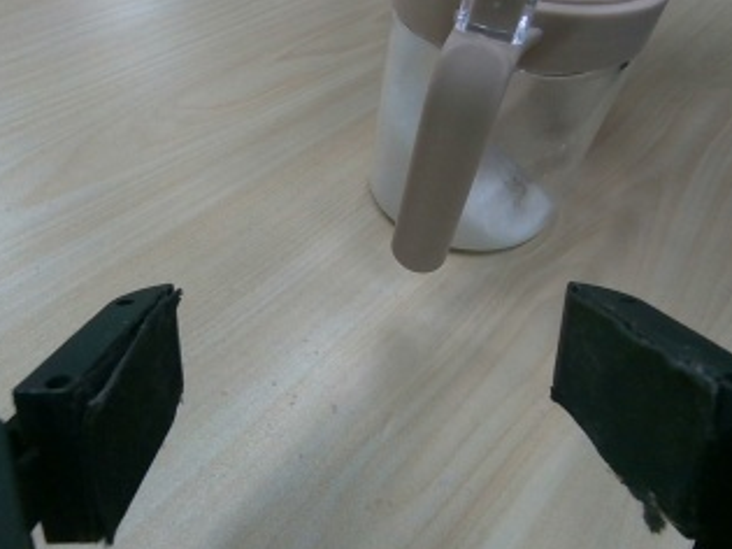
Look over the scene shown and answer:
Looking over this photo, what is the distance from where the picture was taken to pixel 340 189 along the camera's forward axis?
0.720ft

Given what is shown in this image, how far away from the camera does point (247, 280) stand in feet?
0.592

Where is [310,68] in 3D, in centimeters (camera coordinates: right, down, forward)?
(-3.2, -11.7, 28.4)

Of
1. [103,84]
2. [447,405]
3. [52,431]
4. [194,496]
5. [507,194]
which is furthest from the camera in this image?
[103,84]

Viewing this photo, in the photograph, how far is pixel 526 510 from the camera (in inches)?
5.53

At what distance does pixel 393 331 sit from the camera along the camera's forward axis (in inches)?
6.86

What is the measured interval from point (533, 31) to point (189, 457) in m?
0.145

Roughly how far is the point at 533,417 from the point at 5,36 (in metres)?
0.336

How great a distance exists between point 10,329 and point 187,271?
59mm

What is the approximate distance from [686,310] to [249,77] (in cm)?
23.1

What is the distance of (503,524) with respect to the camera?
13.8cm

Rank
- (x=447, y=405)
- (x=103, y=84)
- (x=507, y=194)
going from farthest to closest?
1. (x=103, y=84)
2. (x=507, y=194)
3. (x=447, y=405)

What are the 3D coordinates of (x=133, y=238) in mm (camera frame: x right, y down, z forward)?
(-89, -14, 187)

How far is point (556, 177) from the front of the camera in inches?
7.35

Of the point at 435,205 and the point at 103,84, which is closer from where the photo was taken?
the point at 435,205

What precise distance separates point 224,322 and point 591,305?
0.118 metres

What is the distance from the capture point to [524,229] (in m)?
0.199

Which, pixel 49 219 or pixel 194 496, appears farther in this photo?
pixel 49 219

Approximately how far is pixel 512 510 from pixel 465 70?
115mm

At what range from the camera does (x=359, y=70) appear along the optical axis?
28.8 centimetres

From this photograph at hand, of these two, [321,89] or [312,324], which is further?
[321,89]

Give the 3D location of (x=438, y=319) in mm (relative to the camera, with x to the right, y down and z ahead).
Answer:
(25, 16, 179)

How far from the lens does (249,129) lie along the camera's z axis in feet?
0.789
